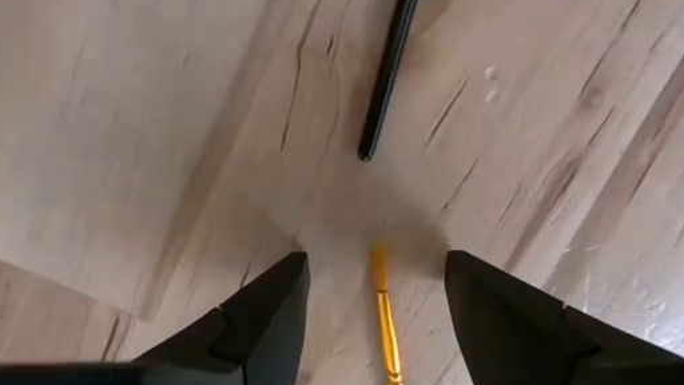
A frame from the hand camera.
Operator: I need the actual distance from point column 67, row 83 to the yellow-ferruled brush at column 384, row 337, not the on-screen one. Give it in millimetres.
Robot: 95 millimetres
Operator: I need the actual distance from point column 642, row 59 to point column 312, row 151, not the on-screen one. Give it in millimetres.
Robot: 80 millimetres
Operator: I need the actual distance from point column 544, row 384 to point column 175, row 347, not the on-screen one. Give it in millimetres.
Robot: 54 millimetres
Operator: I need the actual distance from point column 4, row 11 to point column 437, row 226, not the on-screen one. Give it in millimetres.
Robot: 106 millimetres
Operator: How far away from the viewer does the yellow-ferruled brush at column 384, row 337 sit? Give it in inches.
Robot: 4.4 inches
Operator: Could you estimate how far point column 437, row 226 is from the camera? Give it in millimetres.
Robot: 107 millimetres
